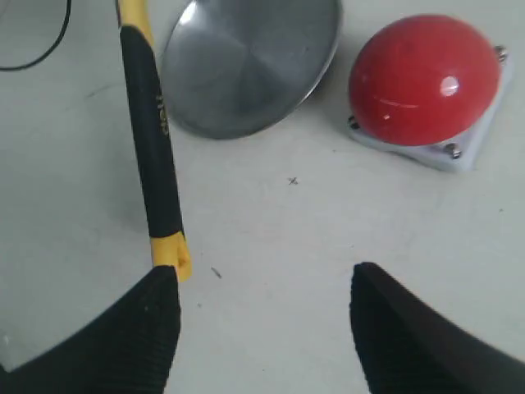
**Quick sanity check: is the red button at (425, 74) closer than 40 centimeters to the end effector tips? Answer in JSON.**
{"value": true}

